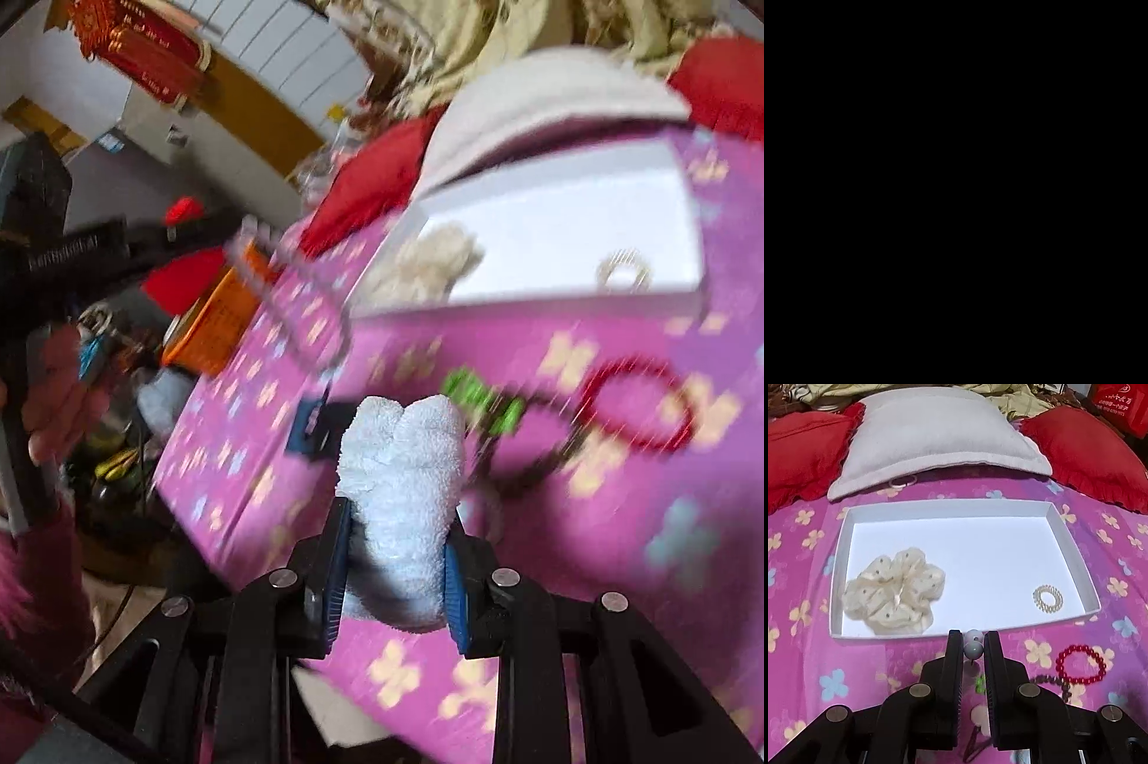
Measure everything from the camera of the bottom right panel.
Determine the physical width of the cream scrunchie @ <893, 590>.
10.3 cm.
I want to know how far the white tray @ <1080, 570> is from the camera.
36.9 cm.
